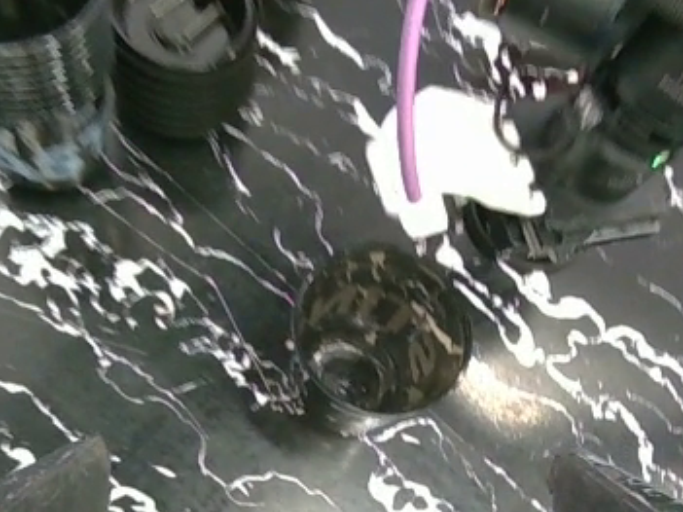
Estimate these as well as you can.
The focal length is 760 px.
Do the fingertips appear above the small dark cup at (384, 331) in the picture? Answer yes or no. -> no
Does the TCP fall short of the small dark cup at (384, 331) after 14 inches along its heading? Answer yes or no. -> no
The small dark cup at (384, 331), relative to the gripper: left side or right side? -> right
